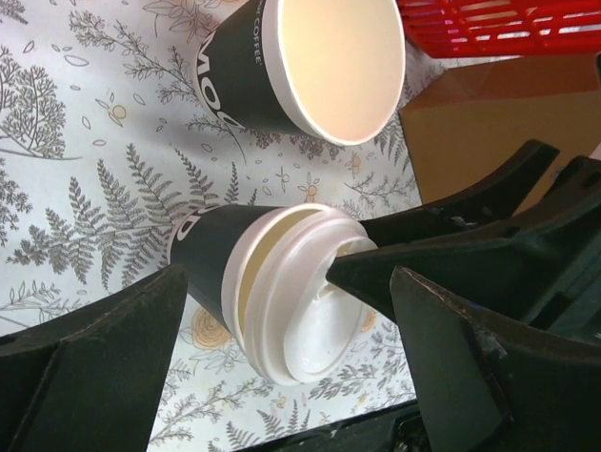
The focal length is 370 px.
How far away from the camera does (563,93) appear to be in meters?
0.280

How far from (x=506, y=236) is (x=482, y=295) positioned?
0.030m

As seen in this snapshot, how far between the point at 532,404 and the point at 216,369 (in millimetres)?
261

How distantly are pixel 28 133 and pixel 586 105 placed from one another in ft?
1.182

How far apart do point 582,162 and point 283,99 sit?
13.7 centimetres

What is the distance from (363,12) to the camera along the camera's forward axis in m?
0.187

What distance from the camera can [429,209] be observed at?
208mm

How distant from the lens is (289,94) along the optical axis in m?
0.161

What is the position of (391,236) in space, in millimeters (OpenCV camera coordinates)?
(53, 6, 217)

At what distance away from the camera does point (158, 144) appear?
232 mm

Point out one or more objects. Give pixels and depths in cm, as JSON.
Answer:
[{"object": "matching lidless cup", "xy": [329, 54], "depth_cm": 19.0}, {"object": "dark cup", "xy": [210, 250], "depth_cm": 19.2}]

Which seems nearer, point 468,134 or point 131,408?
point 131,408

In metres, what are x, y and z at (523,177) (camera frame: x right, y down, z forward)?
(0.115, -0.025, 0.194)

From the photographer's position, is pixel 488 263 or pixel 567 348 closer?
pixel 567 348

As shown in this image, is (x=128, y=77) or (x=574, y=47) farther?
(x=574, y=47)

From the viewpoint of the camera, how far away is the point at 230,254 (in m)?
0.174

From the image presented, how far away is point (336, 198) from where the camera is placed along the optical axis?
34.5 cm

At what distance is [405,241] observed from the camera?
216 millimetres
